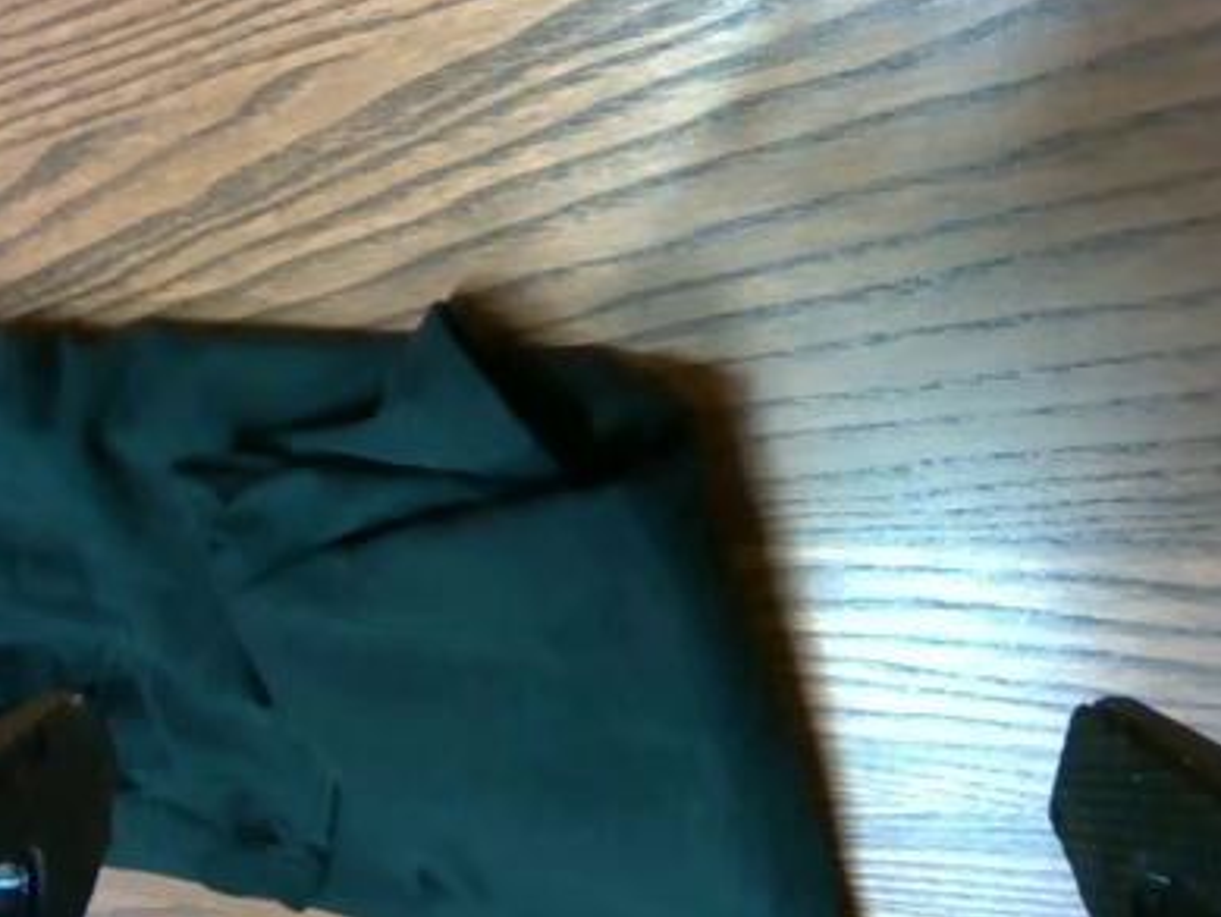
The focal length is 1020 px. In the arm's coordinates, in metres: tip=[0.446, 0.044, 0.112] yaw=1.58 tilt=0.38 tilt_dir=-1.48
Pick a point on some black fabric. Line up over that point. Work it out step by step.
Black fabric: at (346, 551)
Where the gripper would land: (816, 305)
Error right in the picture: about -0.097 m
Error up in the picture: about -0.067 m
Picture right, in the arm's axes = (cos(yaw), sin(yaw)) = (cos(1.58), sin(1.58)) = (-0.009, 1.000)
Picture up, in the arm's axes = (-sin(yaw), cos(yaw)) = (-1.000, -0.009)
Move = error right * picture right + error up * picture up = -0.097 * (-0.009, 1.000) + (-0.067) * (-1.000, -0.009) = (0.068, -0.096) m
Target = tip + move = (0.446, 0.044) + (0.068, -0.096) = (0.514, -0.052) m
Length of the move = sqrt(0.068^2 + (-0.096)^2) = 0.118 m
Lined up already (within 0.02 m)? 0.118 >= 0.02, so no
